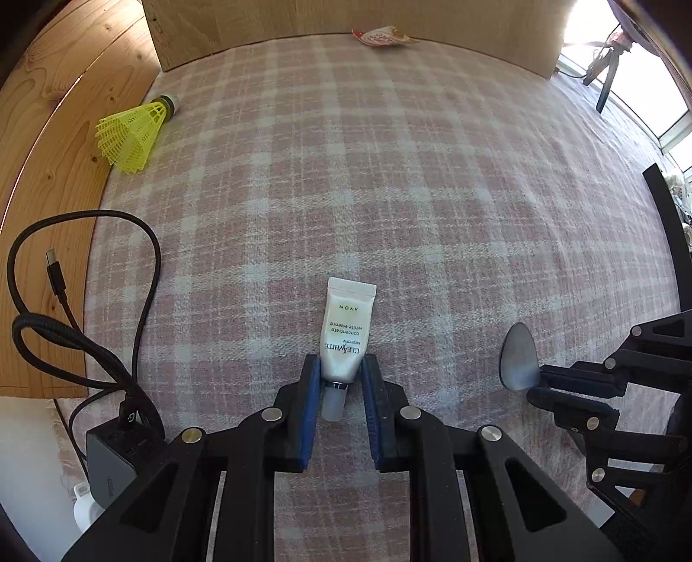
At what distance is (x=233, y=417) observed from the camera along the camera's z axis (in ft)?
0.374

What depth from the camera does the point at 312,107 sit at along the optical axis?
0.520 feet

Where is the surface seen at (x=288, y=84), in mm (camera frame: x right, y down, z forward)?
(-45, -166, 166)

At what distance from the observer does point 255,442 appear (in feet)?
0.188

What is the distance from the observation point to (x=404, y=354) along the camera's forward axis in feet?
0.406

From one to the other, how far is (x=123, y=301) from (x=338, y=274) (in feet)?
0.445

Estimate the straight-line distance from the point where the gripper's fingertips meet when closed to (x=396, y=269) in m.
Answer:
0.052

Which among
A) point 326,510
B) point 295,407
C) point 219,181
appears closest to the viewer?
point 295,407

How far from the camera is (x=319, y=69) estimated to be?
6.79 inches

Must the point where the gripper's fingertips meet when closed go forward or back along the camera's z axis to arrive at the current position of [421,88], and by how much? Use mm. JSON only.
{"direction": "forward", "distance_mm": 40}

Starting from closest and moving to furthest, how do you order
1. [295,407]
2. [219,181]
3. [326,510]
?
[295,407] < [326,510] < [219,181]

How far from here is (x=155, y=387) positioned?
116mm

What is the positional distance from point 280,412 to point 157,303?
0.351ft

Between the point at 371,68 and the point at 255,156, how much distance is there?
142 millimetres

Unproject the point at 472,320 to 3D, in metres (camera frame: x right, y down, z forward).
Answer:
(0.068, 0.017, 0.129)

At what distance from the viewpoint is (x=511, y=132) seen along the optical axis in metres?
0.163

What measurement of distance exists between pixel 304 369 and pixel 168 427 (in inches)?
3.75

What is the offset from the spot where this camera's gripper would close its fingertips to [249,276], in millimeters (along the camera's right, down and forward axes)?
(-48, -41, 0)

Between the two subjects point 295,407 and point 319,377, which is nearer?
point 295,407

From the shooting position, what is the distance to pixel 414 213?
141mm

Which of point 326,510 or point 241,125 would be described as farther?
point 241,125

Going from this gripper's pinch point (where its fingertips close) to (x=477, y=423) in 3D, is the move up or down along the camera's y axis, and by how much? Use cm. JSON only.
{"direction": "down", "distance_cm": 3.7}

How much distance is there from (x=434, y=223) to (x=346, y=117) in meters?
0.097

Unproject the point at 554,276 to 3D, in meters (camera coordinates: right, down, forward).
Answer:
(0.139, -0.008, 0.135)

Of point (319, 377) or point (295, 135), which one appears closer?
point (319, 377)

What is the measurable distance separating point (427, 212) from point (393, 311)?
0.060 metres

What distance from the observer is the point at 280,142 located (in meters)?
0.150
